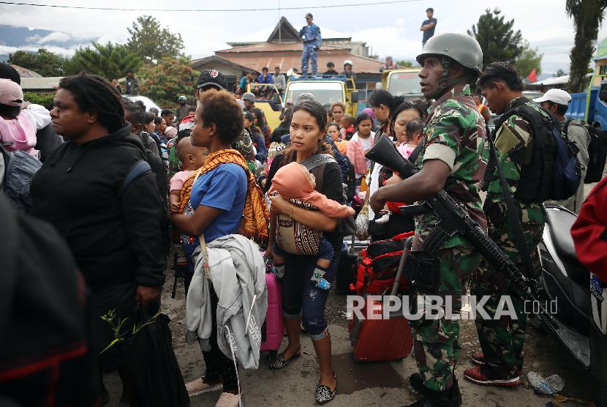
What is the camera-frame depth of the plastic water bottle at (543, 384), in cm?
293.4
